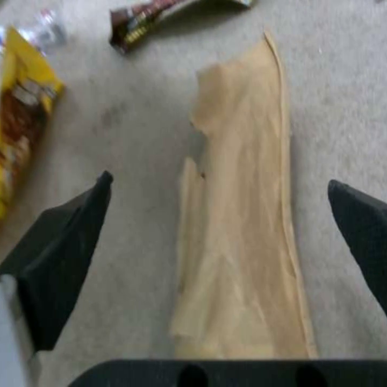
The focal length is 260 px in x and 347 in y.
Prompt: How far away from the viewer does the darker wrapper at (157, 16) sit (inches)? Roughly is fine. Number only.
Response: 12

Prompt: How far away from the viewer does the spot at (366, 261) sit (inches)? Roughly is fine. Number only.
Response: 4

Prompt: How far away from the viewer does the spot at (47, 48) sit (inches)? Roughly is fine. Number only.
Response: 14

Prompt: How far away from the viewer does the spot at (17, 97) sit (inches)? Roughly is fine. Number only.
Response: 10

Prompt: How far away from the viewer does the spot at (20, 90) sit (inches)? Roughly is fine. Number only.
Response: 10

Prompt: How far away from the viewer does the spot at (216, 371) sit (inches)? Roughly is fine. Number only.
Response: 2

